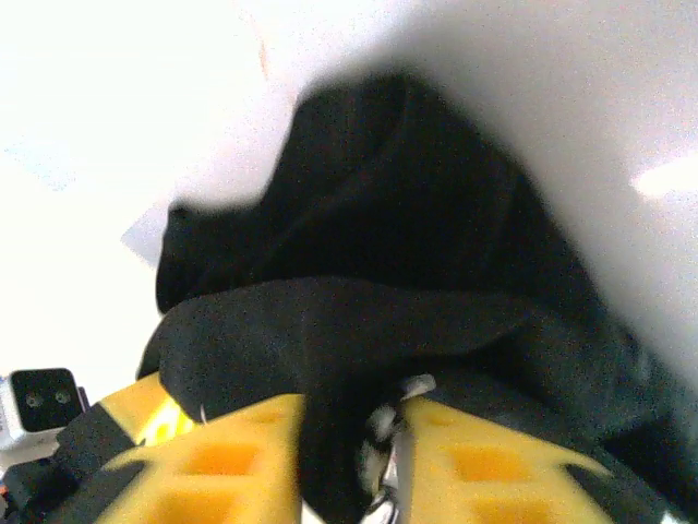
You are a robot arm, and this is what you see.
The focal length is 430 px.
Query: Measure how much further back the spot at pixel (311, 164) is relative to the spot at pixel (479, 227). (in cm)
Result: roughly 2.2 cm
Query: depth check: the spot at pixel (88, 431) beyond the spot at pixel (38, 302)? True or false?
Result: false
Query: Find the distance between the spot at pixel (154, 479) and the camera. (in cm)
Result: roughly 5.9 cm
